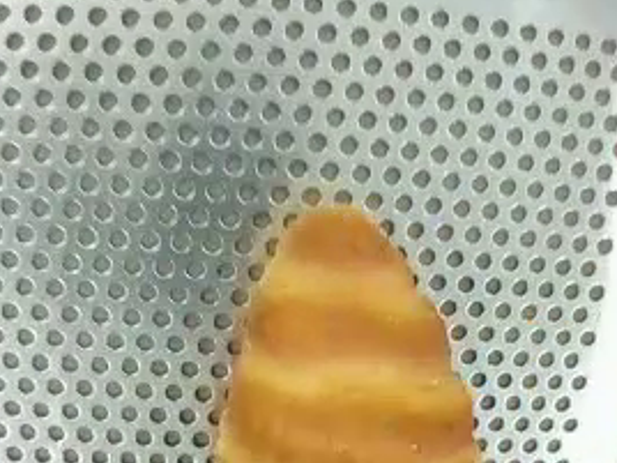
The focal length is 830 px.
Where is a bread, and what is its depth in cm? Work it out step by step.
Pixel: (344, 448)
Endpoints: (215, 462), (479, 452)
Apparent size = sqrt((479 - 215)^2 + (462 - 452)^2) = 264 px
Real size ≈ 6.4 cm
Distance from the camera = focal length * real size / apparent size = 830 * 6.4 / 264 = 20.1 cm
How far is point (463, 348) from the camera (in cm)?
22.9
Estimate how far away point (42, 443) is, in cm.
22.2
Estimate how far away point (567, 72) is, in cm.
21.2
